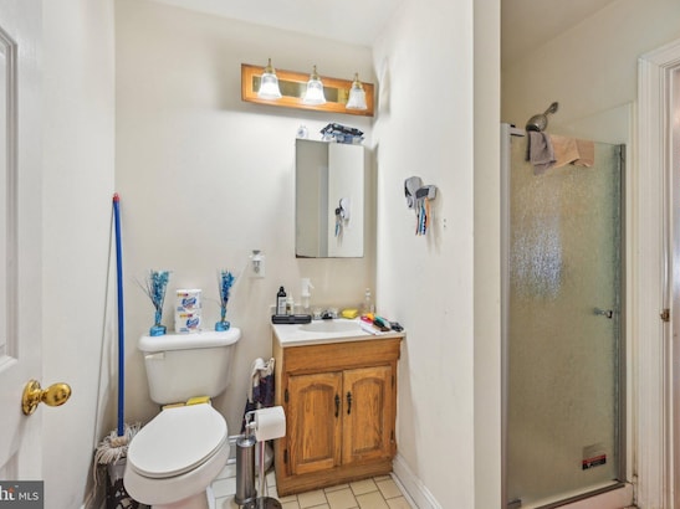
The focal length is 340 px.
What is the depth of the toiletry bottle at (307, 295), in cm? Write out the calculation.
Edge pixels: (307, 277), (306, 313)
True span: about 23.8 cm
Span in the image = sqrt((307 - 306)^2 + (313 - 277)^2) = 36 px
Depth = focal length * true span / span in the image = 340 * 23.8 / 36 = 224.8 cm
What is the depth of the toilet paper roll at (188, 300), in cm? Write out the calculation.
Edge pixels: (176, 300), (201, 300)
True span: about 14.7 cm
Span in the image = 201 - 176 = 25 px
Depth = focal length * true span / span in the image = 340 * 14.7 / 25 = 199.9 cm
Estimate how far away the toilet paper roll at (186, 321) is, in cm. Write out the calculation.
Edge pixels: (174, 321), (201, 321)
True span: about 15.6 cm
Span in the image = 201 - 174 = 27 px
Depth = focal length * true span / span in the image = 340 * 15.6 / 27 = 196.4 cm
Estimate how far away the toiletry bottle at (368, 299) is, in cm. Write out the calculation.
Edge pixels: (367, 288), (367, 314)
True span: about 18.1 cm
Span in the image = 314 - 288 = 26 px
Depth = focal length * true span / span in the image = 340 * 18.1 / 26 = 236.7 cm
